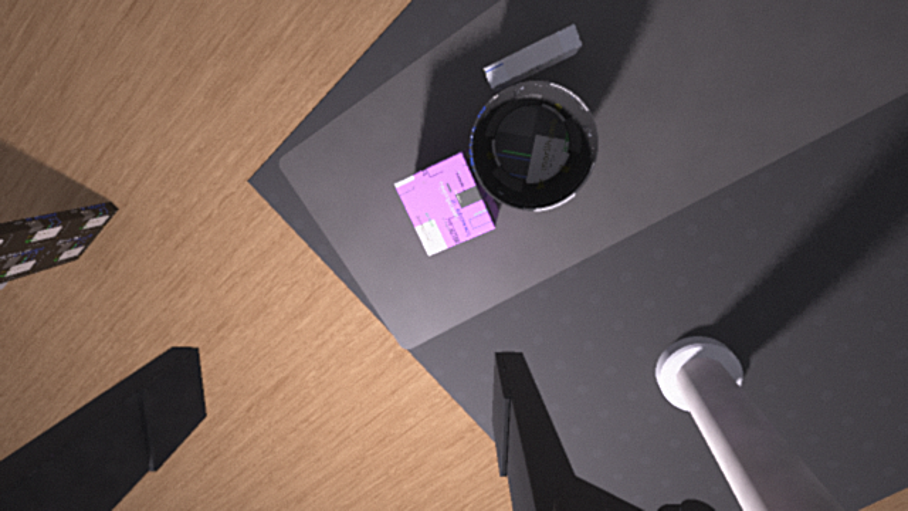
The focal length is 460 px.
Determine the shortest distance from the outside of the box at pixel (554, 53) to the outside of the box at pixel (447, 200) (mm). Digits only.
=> 63
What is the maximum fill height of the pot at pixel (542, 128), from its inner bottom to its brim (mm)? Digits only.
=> 96
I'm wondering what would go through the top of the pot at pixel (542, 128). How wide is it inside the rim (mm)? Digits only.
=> 112
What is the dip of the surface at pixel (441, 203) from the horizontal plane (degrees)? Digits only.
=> 0
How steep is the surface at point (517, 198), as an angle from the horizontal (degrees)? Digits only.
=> 83
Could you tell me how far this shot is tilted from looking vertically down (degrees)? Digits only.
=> 18
